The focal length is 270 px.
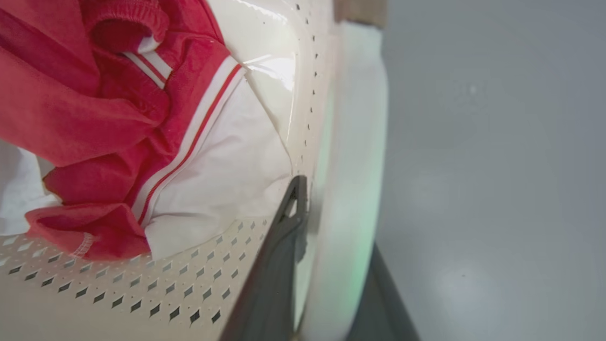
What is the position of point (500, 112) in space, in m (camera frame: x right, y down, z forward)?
(0.183, -0.054, 0.235)

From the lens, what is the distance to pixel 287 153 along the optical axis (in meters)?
0.234

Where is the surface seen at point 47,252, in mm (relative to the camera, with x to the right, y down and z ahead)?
(-194, 62, 202)

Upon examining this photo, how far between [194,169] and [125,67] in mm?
89

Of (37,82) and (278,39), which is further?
(278,39)

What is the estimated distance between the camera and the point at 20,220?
0.187 m

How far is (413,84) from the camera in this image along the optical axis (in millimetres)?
238

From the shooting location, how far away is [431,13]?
214 mm

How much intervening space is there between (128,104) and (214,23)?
0.088 m

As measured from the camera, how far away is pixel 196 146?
216mm

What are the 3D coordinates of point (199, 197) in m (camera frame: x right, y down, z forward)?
(-0.086, 0.022, 0.224)

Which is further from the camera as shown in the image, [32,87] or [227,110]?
[227,110]

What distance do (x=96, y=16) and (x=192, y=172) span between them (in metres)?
0.123

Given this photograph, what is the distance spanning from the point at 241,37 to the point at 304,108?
0.075 m

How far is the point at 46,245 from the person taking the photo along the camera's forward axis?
20.6 cm

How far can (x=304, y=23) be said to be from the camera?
19.8cm

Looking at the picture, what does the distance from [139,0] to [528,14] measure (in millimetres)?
298

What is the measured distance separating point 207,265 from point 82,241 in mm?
84

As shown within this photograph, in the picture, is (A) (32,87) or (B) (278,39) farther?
(B) (278,39)

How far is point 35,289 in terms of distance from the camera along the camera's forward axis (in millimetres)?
178

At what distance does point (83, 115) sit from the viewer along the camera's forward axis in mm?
172
